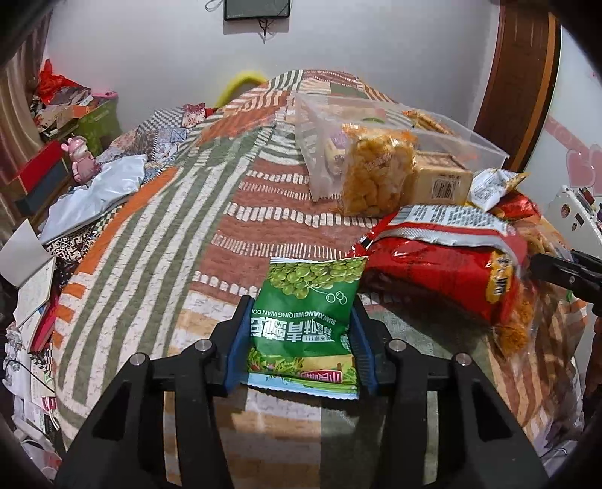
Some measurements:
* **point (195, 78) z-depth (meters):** 1.12
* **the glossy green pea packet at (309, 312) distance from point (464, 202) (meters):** 0.19
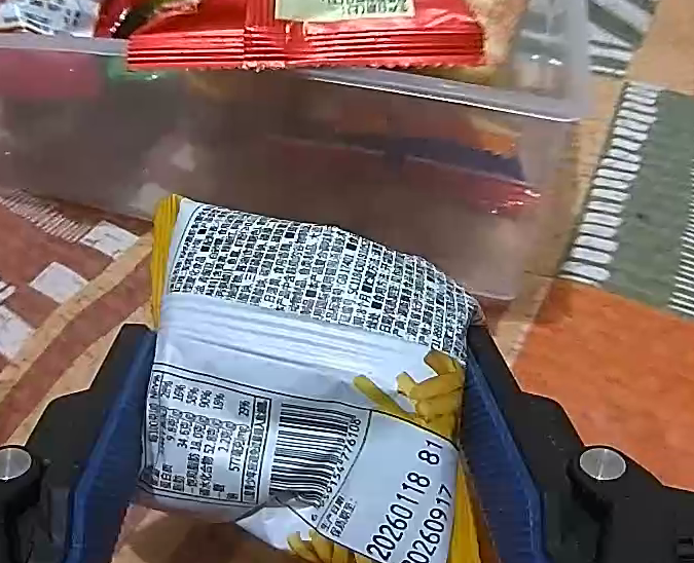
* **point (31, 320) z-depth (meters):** 0.18
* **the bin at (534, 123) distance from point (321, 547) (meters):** 0.10
